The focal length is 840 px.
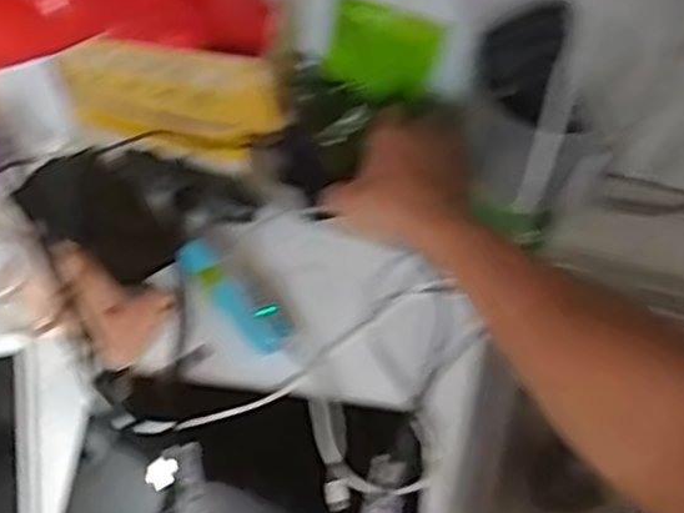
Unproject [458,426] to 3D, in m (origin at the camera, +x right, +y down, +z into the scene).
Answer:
(0.090, 0.135, 0.682)

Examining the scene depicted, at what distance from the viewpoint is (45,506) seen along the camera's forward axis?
2.092 feet

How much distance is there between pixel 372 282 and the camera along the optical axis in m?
0.760

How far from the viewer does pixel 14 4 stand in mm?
486

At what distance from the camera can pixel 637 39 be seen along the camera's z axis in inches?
23.85

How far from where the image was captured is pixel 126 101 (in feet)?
2.333

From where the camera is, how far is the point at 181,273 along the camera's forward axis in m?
0.727

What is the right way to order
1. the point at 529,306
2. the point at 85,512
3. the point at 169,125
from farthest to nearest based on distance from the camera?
the point at 169,125 > the point at 85,512 > the point at 529,306

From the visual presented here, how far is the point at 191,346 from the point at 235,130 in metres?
0.189

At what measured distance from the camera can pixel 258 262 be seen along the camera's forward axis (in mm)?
729

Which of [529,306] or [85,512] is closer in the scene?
[529,306]

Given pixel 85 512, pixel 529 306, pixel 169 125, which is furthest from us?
pixel 169 125

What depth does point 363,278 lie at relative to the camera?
762mm

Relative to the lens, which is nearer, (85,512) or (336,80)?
(85,512)

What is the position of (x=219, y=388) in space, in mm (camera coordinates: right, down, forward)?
(-105, 111, 696)

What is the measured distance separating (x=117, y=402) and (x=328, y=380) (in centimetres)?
17.7

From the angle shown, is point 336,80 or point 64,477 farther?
point 336,80

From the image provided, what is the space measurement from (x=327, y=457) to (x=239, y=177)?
26.0cm

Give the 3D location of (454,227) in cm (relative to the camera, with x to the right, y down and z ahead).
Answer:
(7.1, -1.9, 55.3)

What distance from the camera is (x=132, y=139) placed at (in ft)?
2.448

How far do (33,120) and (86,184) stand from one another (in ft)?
0.262

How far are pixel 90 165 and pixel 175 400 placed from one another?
0.236 metres

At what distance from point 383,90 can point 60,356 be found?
35.4 cm
